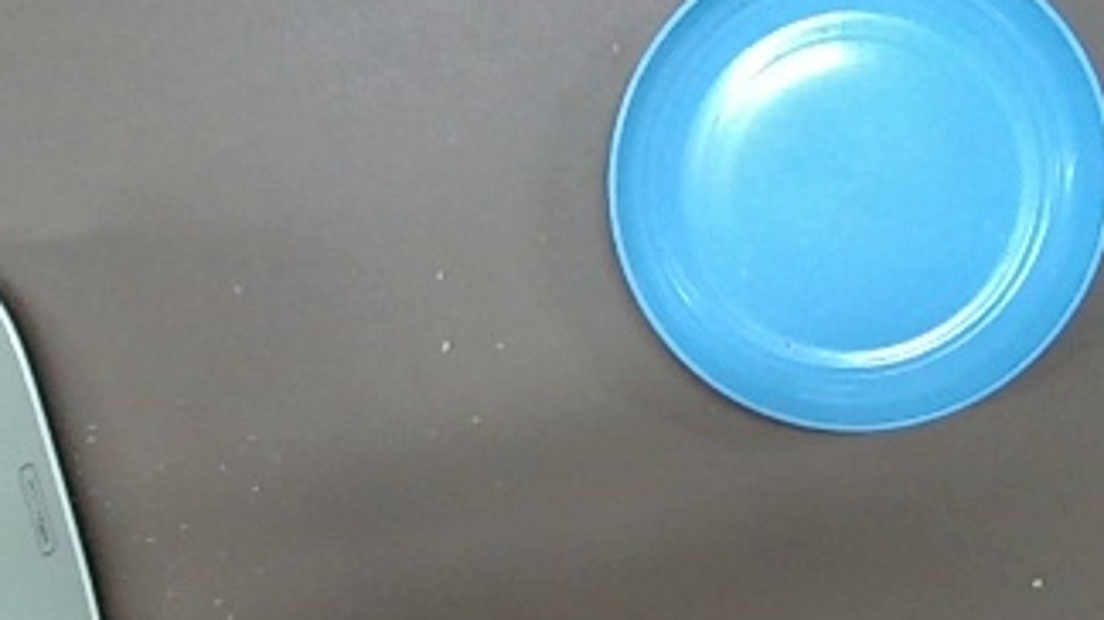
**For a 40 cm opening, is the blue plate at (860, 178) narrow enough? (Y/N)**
Y

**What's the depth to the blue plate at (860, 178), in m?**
0.533

